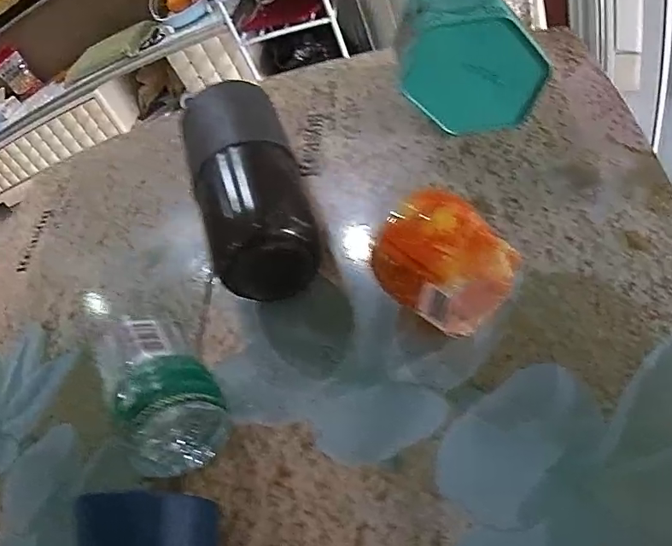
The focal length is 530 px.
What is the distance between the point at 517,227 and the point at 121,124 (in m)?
2.01

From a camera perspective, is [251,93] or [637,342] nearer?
[637,342]

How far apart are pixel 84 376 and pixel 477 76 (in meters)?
0.35

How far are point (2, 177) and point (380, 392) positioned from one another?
8.267 feet

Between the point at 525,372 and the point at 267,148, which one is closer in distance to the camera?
the point at 525,372

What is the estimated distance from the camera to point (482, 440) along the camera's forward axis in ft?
0.79

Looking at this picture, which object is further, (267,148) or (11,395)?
(11,395)

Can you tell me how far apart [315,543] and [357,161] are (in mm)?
275

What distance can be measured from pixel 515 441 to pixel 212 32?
177.3cm

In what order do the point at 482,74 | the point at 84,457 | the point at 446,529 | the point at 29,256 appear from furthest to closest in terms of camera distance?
the point at 29,256, the point at 482,74, the point at 84,457, the point at 446,529

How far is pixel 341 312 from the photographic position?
12.39 inches

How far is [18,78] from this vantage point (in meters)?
1.95

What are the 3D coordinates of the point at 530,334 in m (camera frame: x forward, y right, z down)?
(0.269, 0.105, 0.030)

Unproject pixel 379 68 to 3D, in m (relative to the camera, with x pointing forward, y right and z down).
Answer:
(0.479, 0.041, -0.200)

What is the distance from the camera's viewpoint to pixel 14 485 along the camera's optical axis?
1.035 feet

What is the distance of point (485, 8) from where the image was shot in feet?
1.03

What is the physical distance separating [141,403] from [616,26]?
5.624 feet

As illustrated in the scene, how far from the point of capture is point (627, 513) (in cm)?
19.7

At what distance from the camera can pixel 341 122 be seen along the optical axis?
17.22 inches

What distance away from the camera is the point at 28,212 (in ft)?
1.83

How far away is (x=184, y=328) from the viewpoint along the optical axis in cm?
34.7

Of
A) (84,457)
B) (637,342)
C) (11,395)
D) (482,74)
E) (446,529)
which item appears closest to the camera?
(446,529)

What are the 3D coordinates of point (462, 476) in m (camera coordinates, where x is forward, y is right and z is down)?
(0.233, 0.062, 0.096)
